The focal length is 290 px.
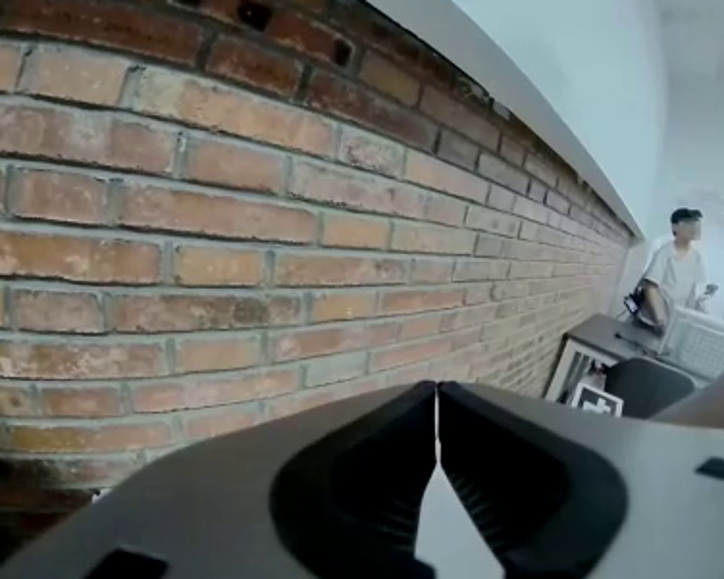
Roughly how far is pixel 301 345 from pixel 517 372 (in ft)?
3.020

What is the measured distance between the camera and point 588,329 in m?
1.322

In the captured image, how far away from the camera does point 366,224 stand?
1.415 feet

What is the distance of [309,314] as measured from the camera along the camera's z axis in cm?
43.5

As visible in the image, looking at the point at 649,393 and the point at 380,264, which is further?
the point at 649,393

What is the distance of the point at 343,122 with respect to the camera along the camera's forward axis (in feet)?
1.153

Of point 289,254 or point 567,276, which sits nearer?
point 289,254

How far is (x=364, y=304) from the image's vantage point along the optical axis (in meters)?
0.485

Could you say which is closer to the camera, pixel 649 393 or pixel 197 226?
pixel 197 226

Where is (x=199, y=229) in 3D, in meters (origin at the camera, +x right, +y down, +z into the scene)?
(-0.186, -0.062, 0.317)

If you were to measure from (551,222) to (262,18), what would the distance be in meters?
0.914

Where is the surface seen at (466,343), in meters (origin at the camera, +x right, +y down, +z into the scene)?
(0.263, 0.144, 0.714)

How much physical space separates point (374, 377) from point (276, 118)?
46.2 centimetres

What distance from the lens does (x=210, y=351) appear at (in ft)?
1.228

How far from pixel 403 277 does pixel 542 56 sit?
0.445 meters

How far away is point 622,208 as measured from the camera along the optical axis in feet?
3.165

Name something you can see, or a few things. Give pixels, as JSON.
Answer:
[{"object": "person", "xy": [674, 262]}]

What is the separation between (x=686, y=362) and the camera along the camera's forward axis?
84.1cm
